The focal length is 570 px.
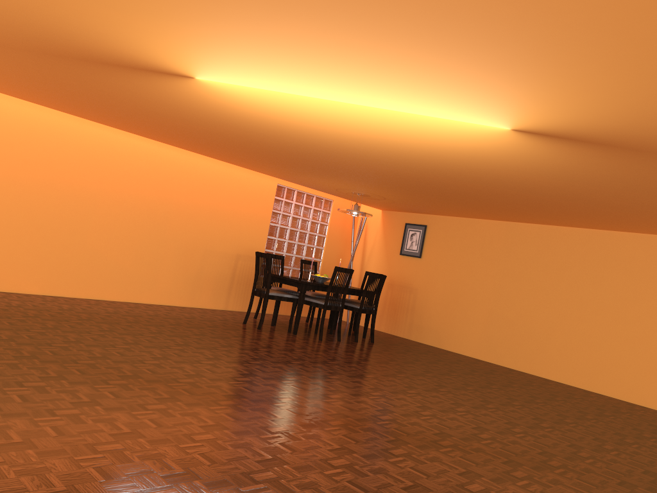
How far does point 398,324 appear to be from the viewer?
308 inches

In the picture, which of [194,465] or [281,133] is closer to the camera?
[194,465]

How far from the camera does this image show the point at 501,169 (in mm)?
4089

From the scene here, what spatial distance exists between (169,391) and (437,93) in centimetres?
206

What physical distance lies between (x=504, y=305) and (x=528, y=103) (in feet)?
15.0

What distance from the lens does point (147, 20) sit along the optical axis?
8.03 feet

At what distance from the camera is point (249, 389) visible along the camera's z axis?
11.2 feet

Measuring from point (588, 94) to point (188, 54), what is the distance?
6.05 feet

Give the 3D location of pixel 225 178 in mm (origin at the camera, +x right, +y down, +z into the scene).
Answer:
(-1246, -827, 6883)

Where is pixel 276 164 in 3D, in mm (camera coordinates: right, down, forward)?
(-537, -840, 5842)

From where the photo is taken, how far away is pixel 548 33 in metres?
1.88

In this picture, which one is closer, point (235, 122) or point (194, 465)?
point (194, 465)

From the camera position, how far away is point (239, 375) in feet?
12.2

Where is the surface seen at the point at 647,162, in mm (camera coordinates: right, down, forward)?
(1793, -470, 3196)

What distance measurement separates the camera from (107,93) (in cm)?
400

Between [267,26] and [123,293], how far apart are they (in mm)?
4558

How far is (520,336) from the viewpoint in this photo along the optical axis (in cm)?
661

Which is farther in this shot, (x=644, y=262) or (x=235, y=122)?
(x=644, y=262)

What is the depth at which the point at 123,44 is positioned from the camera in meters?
2.84

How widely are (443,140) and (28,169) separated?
396cm

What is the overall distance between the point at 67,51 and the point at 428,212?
5181mm

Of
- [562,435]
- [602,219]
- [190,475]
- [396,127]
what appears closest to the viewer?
[190,475]

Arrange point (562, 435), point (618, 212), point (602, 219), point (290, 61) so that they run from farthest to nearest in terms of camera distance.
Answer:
point (602, 219) > point (618, 212) > point (562, 435) > point (290, 61)
